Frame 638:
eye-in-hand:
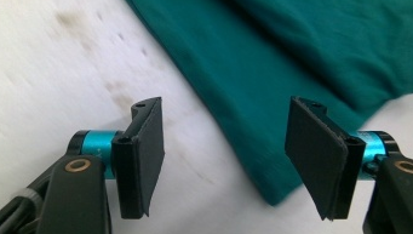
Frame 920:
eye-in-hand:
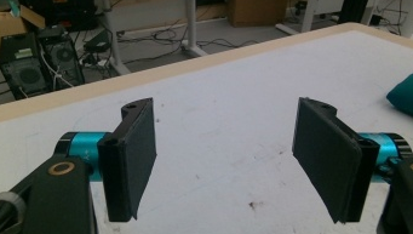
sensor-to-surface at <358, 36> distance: 56.0 cm
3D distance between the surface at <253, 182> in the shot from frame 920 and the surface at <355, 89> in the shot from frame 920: 24.7 cm
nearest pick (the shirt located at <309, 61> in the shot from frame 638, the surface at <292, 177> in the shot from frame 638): the surface at <292, 177> in the shot from frame 638
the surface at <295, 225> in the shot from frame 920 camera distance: 21.6 cm
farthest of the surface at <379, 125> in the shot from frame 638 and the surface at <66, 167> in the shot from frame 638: the surface at <379, 125> in the shot from frame 638
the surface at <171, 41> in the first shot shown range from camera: 14.1 cm
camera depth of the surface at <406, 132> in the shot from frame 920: 31.1 cm
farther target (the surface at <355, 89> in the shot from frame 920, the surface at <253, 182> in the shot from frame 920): the surface at <355, 89> in the shot from frame 920
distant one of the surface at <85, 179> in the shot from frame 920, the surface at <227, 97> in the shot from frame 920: the surface at <227, 97> in the shot from frame 920
